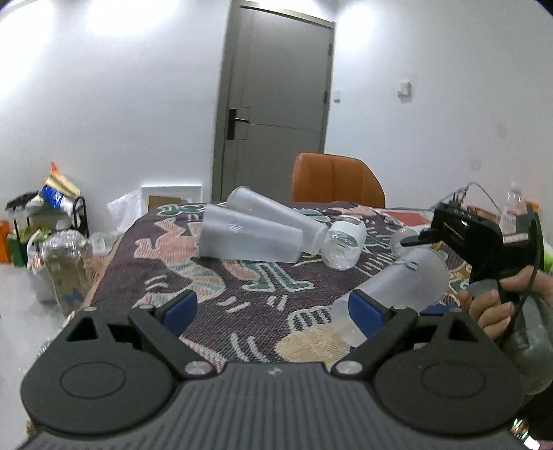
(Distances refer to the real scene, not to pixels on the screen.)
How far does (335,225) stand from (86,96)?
1.87m

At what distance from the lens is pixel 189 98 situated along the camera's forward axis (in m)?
1.52

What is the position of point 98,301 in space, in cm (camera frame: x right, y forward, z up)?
(-21.0, 24.7, -8.3)

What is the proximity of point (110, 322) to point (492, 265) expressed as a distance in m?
0.30

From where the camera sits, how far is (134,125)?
1.45m

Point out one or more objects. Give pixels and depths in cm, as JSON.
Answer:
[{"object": "frosted cup", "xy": [397, 287], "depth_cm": 23.5}]

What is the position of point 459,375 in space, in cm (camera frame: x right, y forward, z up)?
(4.8, 4.6, -3.7)

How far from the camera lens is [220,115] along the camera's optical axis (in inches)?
63.99

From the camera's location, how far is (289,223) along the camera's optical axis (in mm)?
425

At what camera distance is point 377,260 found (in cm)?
43.2

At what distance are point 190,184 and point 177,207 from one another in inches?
47.91

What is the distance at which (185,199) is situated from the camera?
1736mm

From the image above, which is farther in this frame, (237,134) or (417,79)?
(237,134)

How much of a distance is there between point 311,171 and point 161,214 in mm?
623

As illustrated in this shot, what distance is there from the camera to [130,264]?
0.33 metres

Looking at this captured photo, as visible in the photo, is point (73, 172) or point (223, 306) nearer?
point (223, 306)

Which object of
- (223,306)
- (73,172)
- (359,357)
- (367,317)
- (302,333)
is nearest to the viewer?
(359,357)

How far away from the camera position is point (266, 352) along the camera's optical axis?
21.8 centimetres
